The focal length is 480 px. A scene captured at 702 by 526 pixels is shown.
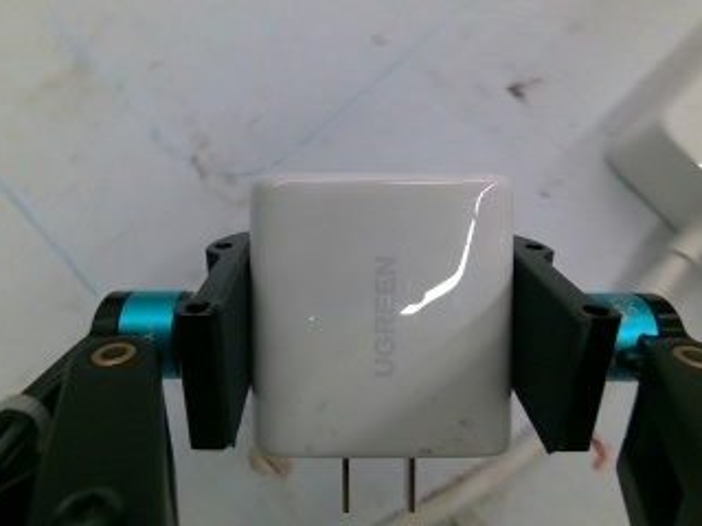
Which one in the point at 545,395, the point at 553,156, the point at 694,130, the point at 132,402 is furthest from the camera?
the point at 553,156

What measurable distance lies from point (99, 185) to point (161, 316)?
0.362 ft

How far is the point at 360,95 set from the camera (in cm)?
18.3

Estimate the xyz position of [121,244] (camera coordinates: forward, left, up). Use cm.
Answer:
(16.5, 8.1, 0.7)

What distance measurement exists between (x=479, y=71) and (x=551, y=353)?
14.4cm

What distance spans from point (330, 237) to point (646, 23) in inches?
7.62

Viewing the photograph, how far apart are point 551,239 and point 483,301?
0.104 meters

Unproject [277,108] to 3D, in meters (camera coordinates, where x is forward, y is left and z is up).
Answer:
(0.179, 0.028, 0.059)

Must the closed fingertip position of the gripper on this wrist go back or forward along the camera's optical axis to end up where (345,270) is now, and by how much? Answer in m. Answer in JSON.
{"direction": "back", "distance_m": 0.026}

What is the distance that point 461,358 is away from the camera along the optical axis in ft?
0.294

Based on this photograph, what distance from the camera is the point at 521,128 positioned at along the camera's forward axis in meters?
0.187

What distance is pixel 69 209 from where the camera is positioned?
166mm

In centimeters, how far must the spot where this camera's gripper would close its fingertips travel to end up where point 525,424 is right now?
9.1

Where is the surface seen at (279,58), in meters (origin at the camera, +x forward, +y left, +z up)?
(0.183, 0.028, 0.079)

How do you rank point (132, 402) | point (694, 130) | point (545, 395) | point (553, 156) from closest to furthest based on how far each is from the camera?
point (132, 402) → point (545, 395) → point (694, 130) → point (553, 156)

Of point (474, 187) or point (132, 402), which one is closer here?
point (132, 402)

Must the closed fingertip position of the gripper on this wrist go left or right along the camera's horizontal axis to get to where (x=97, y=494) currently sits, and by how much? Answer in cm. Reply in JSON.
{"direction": "left", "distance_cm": 3.0}

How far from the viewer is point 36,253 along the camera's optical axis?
0.162 metres

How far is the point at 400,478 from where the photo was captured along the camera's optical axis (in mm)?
160

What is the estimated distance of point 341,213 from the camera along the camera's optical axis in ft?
0.289

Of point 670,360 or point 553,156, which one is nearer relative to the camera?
point 670,360

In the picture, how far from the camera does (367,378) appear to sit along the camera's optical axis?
0.089 metres

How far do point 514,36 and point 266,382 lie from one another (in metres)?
0.175

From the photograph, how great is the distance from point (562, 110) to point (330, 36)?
0.096 metres

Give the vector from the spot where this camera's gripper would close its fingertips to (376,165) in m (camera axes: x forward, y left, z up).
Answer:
(0.065, -0.004, 0.044)

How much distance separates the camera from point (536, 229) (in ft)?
0.591

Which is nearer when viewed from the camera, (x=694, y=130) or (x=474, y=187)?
(x=474, y=187)
